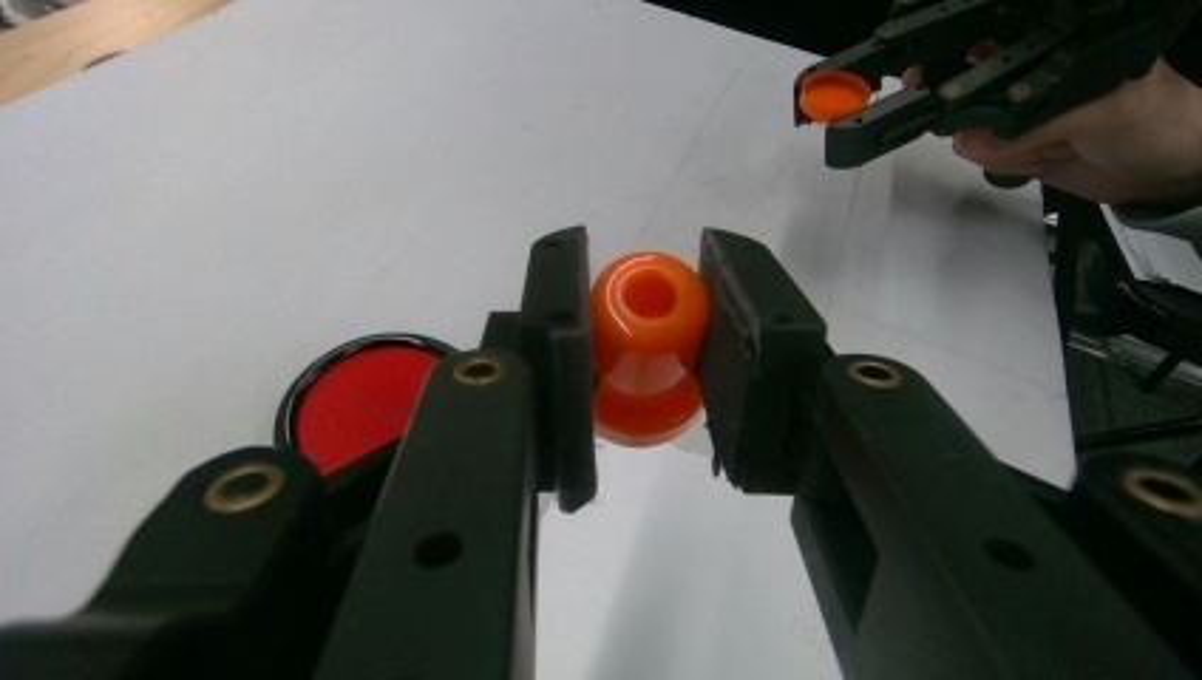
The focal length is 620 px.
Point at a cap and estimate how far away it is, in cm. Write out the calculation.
Position in the image: (832, 94)
Opposite edges: (800, 97), (868, 97)
Size in the image = 868 - 800 = 68 px
Actual size ~ 2.7 cm
Distance from the camera = focal length * actual size / size in the image = 620 * 2.7 / 68 = 24.6 cm
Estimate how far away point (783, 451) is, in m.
0.084
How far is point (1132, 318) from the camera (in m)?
0.716
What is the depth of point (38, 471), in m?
0.186
